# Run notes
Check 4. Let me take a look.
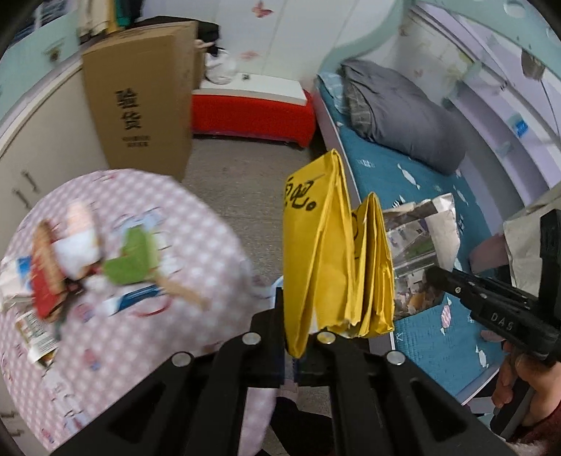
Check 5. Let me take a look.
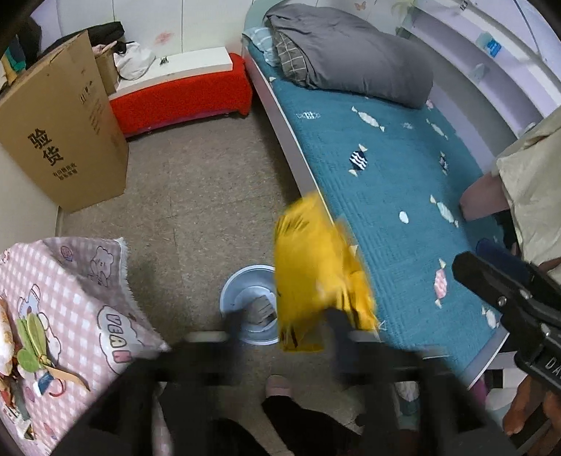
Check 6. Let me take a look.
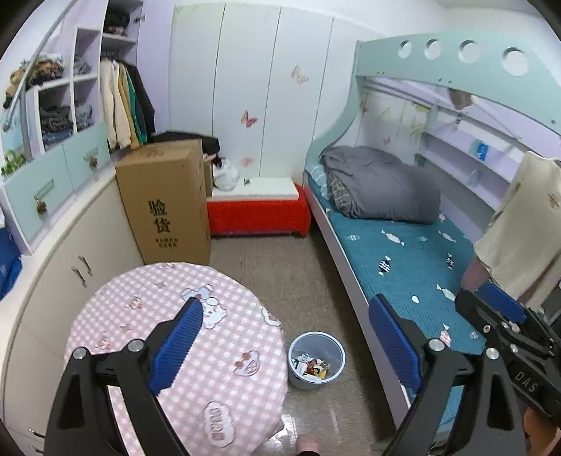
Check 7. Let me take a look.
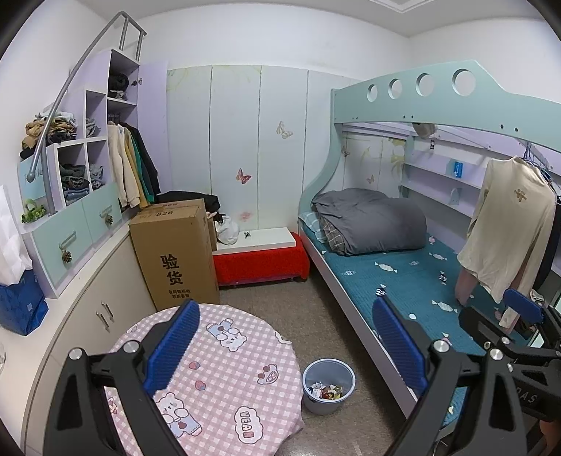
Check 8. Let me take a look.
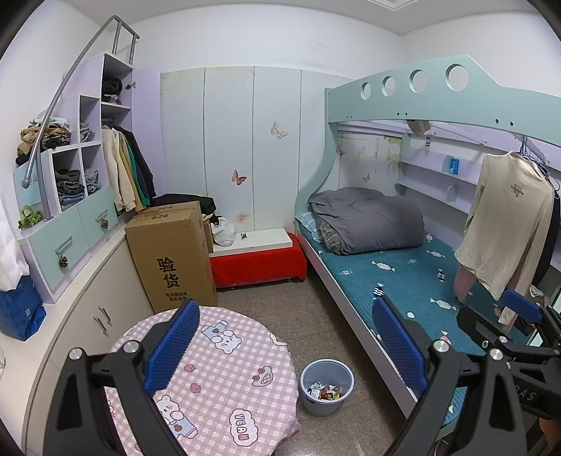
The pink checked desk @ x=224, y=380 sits 0.450 m from the camera.
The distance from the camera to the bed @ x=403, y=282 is 1.217 m.
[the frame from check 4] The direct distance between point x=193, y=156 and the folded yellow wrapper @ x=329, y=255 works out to 1.407 m.
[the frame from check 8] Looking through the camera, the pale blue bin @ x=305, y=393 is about 0.775 m away.
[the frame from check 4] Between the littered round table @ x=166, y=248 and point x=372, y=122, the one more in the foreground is the littered round table @ x=166, y=248.
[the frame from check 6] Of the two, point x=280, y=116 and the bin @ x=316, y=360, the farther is point x=280, y=116.
